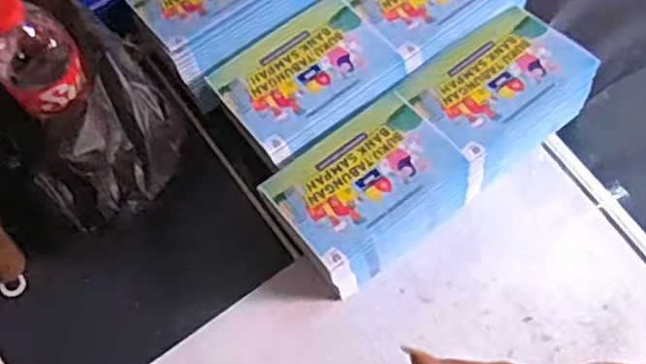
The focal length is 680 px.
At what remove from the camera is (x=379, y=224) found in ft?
1.865

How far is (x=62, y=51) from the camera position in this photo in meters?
0.540

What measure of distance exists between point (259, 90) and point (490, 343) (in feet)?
1.036

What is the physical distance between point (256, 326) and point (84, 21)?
296 millimetres

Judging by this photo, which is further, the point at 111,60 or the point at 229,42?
the point at 229,42

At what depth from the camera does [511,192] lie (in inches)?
26.34

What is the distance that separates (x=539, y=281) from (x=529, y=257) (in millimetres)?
25

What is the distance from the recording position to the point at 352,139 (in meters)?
0.612

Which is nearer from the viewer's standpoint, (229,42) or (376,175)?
(376,175)

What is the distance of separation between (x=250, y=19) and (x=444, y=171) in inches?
9.30

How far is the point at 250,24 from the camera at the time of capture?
0.658 meters

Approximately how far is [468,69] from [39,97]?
369 millimetres

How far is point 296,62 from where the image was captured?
0.642 meters

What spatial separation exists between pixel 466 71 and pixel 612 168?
0.188 m

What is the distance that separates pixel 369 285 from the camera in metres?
0.629

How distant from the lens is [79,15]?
0.563 m

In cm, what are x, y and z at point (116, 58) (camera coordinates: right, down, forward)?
(-17.2, -10.3, 59.3)

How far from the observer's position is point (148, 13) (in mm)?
663

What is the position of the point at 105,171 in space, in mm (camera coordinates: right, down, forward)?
(-182, -8, 585)

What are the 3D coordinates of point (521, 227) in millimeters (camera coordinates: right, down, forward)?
(196, 45, 656)
